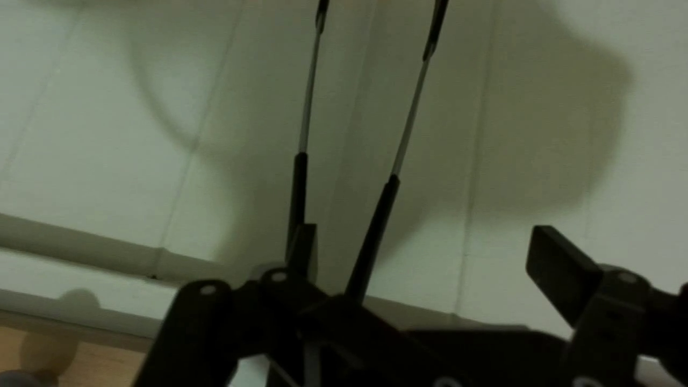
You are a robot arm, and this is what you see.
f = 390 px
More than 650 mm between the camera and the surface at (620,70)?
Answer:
no
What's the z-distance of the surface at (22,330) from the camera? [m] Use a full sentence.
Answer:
The surface at (22,330) appears at a camera distance of 0.156 m.
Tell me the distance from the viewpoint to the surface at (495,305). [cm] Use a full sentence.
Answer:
The depth of the surface at (495,305) is 23.8 cm.
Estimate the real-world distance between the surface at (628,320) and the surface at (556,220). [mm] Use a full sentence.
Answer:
Between the surface at (628,320) and the surface at (556,220), the distance is 185 mm.
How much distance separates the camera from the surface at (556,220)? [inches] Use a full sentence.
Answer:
The camera sees the surface at (556,220) at a depth of 10.2 in.
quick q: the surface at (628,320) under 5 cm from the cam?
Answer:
no
